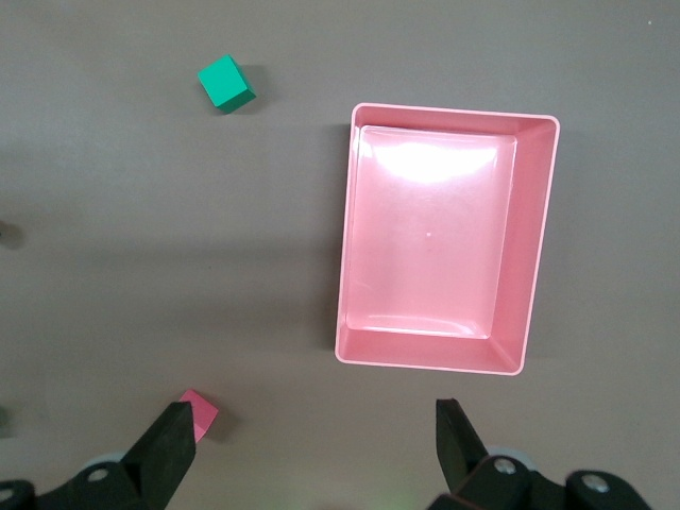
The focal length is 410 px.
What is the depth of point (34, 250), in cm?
62.2
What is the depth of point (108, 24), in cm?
56.1
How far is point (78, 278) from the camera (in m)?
0.628
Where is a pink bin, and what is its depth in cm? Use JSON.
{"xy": [449, 185], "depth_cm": 58.5}
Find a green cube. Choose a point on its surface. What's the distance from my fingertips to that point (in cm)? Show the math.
Where the fingertips would meet: at (315, 406), depth ≈ 16.4 cm
Green cube: at (225, 84), depth ≈ 52.4 cm
Ahead = object depth − fingertip depth = 52.4 − 16.4 = 36.0 cm
Right of the fingertips ≈ -13.9 cm
Down from the fingertips ≈ -28.0 cm
Total distance = √(ahead² + right² + down²) = √(36.0² + (-13.9)² + (-28.0)²) = 47.7 cm
